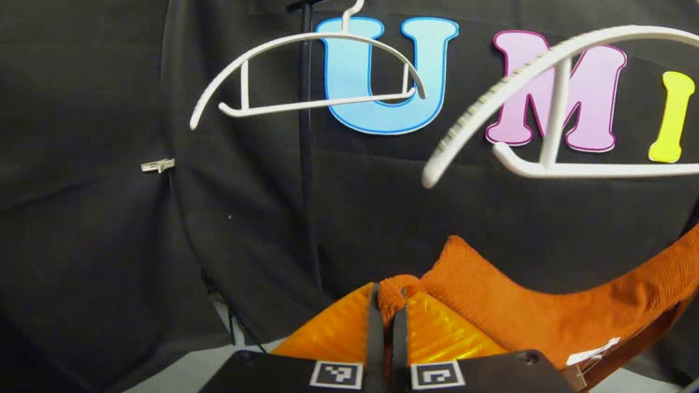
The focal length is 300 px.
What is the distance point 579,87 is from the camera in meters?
0.493

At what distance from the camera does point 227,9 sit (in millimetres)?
616

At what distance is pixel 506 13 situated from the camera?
18.89 inches

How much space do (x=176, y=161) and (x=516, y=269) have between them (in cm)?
107.5

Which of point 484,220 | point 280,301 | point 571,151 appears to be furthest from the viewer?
point 280,301

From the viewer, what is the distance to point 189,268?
93.3cm

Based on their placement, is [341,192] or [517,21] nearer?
[517,21]

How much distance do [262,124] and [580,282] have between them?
1082mm

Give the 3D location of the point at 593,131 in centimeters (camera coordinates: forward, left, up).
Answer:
(52.8, -58.8, 15.4)

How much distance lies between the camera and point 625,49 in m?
0.398

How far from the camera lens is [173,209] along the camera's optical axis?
851mm

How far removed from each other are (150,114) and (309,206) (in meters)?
0.605

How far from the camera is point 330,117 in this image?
0.703m

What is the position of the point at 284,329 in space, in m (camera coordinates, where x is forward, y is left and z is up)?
(1.187, 0.300, -0.674)

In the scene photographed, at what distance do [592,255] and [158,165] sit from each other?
1.304m

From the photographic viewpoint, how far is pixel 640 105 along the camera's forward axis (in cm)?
44.9

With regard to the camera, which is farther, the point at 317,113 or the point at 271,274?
the point at 271,274

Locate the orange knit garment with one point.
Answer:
[538, 305]
